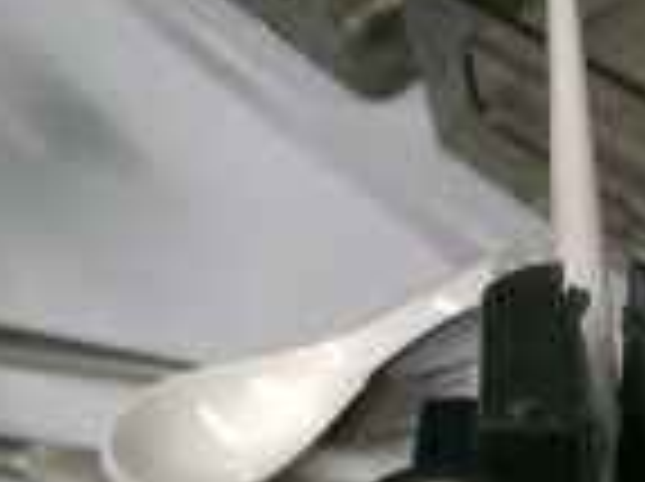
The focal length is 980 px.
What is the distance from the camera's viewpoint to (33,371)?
1.039 feet

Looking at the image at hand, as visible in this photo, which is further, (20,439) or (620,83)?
(20,439)

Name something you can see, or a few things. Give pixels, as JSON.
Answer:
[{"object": "chopstick", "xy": [566, 69]}]

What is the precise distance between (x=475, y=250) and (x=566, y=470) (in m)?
0.231

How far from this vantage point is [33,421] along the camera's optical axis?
0.996 ft

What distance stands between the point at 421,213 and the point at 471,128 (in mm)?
33

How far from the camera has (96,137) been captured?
1.270 feet

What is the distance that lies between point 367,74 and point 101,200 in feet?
0.339

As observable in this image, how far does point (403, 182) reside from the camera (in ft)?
1.074

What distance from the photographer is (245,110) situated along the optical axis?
37.5cm

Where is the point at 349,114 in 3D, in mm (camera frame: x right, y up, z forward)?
(11, 45, 358)

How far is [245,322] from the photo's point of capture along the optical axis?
306mm

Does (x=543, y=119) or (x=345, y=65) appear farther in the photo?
(x=345, y=65)

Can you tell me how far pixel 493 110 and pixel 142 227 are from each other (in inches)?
5.15

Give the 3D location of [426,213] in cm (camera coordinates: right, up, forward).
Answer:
(3.4, 0.9, 31.5)

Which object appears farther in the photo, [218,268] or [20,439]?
[218,268]

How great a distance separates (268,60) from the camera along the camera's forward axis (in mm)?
393

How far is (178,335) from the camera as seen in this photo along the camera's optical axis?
31.0cm
